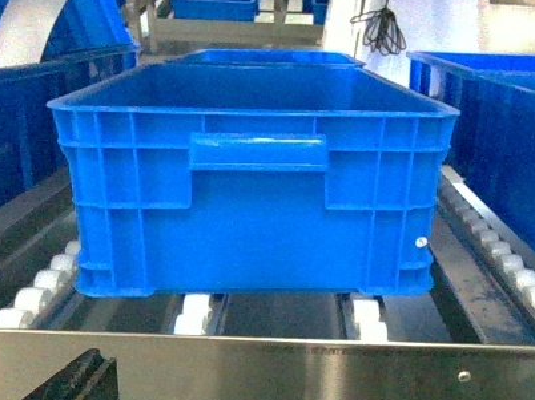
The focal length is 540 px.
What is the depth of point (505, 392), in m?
0.389
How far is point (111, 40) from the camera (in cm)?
103.4
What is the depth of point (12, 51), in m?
0.727
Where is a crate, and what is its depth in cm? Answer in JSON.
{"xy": [257, 178], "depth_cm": 42.3}
